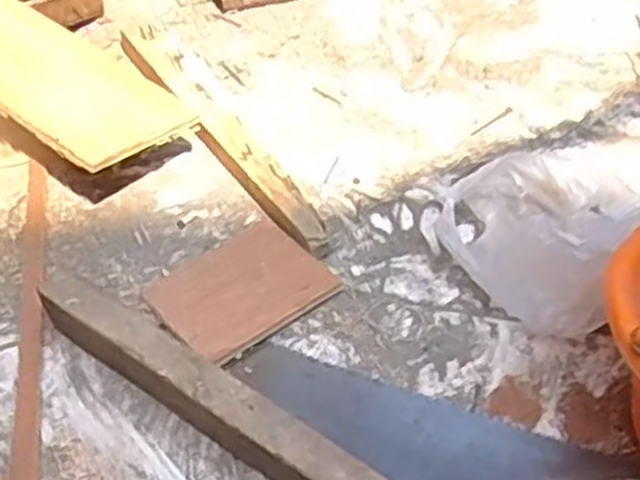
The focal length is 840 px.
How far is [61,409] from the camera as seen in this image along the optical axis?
71.6 cm

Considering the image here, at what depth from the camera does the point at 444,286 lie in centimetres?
81.3

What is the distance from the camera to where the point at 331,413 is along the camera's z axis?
0.689 metres

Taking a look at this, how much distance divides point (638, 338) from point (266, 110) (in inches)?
22.18

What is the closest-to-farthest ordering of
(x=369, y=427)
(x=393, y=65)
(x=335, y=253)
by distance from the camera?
(x=369, y=427) → (x=335, y=253) → (x=393, y=65)

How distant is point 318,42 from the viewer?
1.128 meters

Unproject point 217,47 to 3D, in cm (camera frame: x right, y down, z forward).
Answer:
(-13.5, -25.3, 111.1)

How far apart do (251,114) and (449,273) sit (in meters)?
0.318

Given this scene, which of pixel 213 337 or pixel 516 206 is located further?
pixel 516 206

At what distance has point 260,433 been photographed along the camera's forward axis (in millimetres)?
626

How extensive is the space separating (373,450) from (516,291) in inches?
8.23

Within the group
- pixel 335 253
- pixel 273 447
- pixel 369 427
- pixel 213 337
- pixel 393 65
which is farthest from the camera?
pixel 393 65

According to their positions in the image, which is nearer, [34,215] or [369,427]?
[369,427]

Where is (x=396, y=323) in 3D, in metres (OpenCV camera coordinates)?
(0.071, 0.078, 0.782)

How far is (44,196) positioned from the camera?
2.975ft

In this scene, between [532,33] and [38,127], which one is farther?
[532,33]

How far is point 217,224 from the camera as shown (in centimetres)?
87.9

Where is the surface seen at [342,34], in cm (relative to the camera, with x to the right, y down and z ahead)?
(3.0, -27.7, 114.3)

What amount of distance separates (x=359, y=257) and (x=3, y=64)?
43.1cm

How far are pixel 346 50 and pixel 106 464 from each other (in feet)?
2.142

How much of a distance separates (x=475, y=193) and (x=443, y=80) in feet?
0.807

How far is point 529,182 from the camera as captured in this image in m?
0.857

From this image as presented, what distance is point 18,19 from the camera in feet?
3.145
